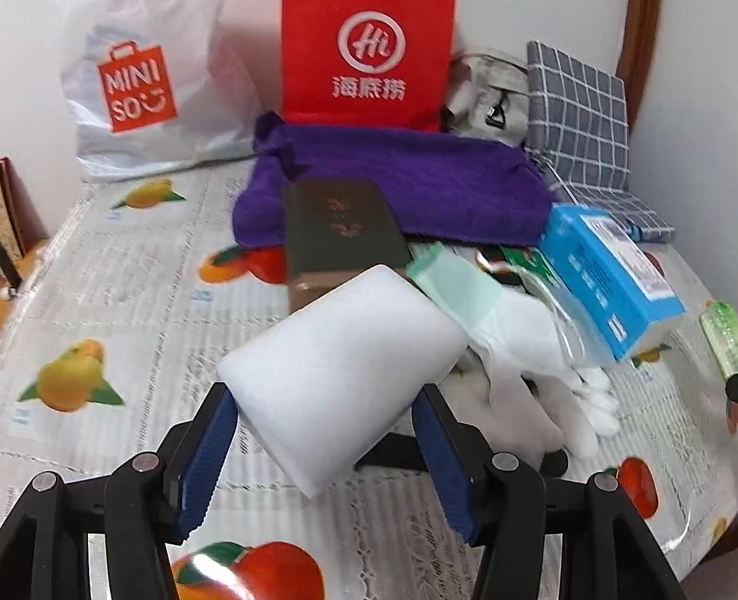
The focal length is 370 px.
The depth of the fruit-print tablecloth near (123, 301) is 9.6 in.
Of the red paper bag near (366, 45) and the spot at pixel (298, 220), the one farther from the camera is the red paper bag near (366, 45).
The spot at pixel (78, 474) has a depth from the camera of 5.7 in.
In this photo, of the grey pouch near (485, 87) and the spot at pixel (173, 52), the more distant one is the grey pouch near (485, 87).
